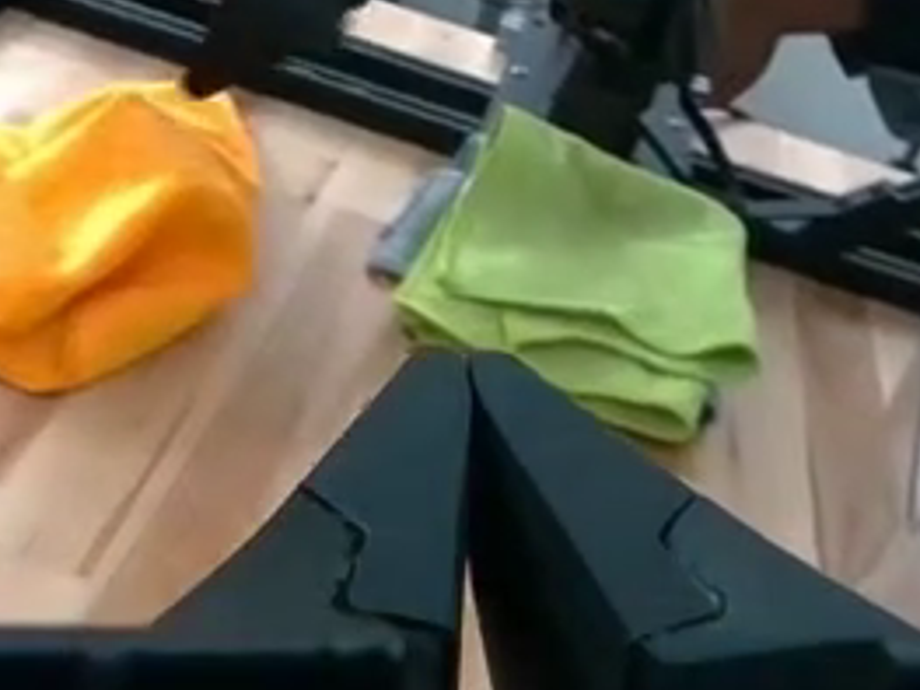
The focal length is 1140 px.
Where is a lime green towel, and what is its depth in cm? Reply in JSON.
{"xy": [575, 274], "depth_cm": 54.2}
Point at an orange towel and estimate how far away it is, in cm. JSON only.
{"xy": [57, 250], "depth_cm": 44.7}
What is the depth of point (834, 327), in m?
0.61
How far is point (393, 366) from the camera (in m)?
0.51
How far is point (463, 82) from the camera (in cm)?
71.5
